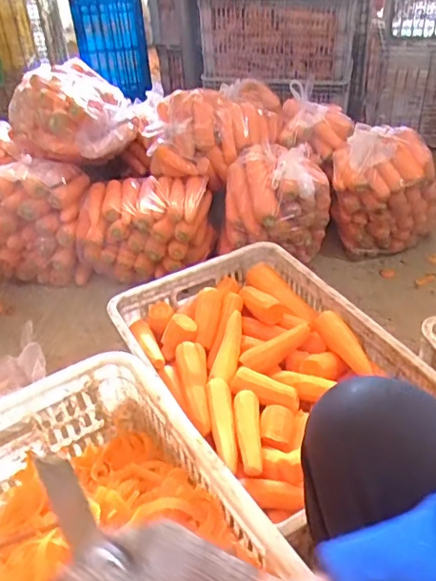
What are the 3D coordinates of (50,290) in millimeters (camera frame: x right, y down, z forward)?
(-445, 0, 1465)

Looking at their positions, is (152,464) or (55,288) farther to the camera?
(55,288)

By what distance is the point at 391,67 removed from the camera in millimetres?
2181

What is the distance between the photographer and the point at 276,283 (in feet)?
3.414

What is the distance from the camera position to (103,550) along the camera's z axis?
12.81 inches

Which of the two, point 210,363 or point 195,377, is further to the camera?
point 210,363

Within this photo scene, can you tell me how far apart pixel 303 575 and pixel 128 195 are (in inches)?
43.48

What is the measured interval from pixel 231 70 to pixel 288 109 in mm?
562

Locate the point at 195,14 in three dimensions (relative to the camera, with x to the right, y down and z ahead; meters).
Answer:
(-0.090, -1.127, 2.209)

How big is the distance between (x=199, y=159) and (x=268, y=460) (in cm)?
96.2

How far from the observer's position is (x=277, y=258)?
1.062 meters

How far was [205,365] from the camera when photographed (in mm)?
885

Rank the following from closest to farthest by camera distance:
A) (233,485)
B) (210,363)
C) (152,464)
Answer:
1. (233,485)
2. (152,464)
3. (210,363)

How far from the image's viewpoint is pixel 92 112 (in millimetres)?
1429

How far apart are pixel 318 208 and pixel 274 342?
0.549 meters

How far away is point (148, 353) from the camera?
86.3 cm

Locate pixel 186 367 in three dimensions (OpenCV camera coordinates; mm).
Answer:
(-49, 118, 833)

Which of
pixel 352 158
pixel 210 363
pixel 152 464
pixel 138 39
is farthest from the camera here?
pixel 138 39

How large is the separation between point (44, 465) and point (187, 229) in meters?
1.046

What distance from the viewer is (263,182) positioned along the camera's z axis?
4.331 feet

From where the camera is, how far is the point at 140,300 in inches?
39.15

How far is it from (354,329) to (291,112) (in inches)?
39.90

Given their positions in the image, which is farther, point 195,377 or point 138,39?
point 138,39
